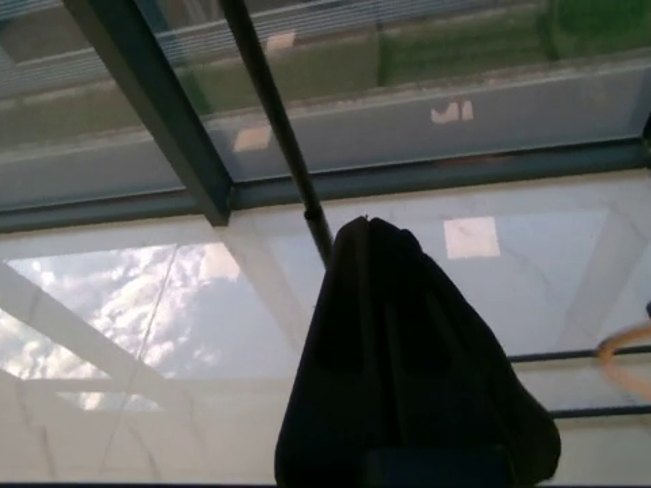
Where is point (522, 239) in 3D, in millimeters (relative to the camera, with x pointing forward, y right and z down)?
(1332, 597, -14)

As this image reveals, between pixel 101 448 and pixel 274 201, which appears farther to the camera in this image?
pixel 274 201

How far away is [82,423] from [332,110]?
1.196 meters

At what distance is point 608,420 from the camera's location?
1010 millimetres

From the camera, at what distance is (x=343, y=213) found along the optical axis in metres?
1.512

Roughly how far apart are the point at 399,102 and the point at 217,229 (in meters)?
0.772

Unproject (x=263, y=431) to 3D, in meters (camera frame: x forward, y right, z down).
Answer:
(1.151, -0.162, 0.492)

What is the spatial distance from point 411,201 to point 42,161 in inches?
52.75

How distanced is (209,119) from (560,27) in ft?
3.467

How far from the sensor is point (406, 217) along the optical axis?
1457 millimetres

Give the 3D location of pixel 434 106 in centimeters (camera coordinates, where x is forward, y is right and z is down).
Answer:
(136.3, 33.6, -42.5)

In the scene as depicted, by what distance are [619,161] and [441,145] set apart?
55.2 centimetres

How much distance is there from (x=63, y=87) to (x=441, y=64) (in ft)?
3.741

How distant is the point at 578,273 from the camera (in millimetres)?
1232

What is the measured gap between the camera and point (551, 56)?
3.992 feet

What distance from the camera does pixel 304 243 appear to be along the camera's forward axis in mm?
1482

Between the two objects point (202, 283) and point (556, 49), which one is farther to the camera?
point (202, 283)

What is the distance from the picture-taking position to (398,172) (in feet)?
5.013

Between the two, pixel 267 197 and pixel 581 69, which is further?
pixel 267 197

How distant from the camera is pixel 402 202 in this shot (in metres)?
1.509

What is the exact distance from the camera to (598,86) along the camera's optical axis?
1278mm
